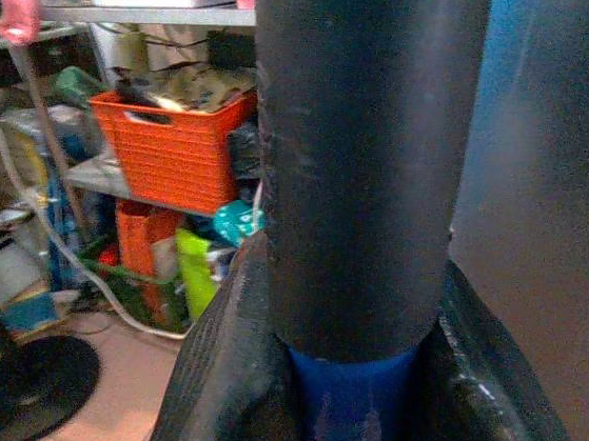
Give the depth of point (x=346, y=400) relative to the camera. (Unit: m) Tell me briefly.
Point (x=346, y=400) is at a depth of 0.061 m.

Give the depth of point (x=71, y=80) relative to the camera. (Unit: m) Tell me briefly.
Point (x=71, y=80) is at a depth of 0.915 m.

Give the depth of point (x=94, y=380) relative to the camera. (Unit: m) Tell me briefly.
Point (x=94, y=380) is at a depth of 1.006 m.

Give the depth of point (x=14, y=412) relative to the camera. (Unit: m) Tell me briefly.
Point (x=14, y=412) is at a depth of 0.944 m.

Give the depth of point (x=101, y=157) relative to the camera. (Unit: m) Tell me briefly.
Point (x=101, y=157) is at a depth of 1.042 m.

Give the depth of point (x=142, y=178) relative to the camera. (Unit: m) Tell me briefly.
Point (x=142, y=178) is at a depth of 0.841 m.

